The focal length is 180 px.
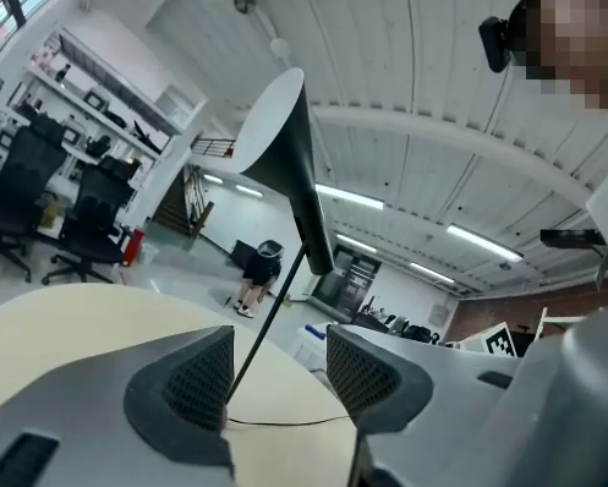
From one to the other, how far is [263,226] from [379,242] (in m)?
3.225

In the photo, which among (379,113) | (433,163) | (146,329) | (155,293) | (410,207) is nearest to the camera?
(146,329)

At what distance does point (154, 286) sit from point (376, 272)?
5252mm

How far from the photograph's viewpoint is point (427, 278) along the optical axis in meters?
4.905

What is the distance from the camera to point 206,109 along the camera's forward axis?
2087 mm

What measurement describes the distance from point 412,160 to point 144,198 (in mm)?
3462

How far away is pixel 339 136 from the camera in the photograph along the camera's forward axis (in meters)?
2.268

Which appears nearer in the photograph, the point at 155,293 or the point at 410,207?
the point at 155,293

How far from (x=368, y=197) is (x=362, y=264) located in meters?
3.098

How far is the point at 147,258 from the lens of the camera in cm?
209.4

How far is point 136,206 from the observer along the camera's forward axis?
1.783 meters

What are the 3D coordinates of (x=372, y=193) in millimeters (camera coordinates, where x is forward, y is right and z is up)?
(3217, 1245, 881)

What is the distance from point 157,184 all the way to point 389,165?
3170 mm

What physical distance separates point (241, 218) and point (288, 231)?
1511 mm

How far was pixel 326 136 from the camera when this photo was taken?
2387 millimetres

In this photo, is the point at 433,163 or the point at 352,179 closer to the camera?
the point at 433,163

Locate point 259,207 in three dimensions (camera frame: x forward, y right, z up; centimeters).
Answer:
(508.7, -124.8, 103.8)

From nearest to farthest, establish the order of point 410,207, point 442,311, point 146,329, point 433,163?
point 146,329 → point 433,163 → point 410,207 → point 442,311

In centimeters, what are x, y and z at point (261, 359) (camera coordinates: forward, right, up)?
(61.5, -15.0, -43.6)

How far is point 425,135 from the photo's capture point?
1448 mm

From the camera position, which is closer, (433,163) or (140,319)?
(140,319)

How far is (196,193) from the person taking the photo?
4.824 meters

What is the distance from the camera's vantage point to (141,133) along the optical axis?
137.4cm
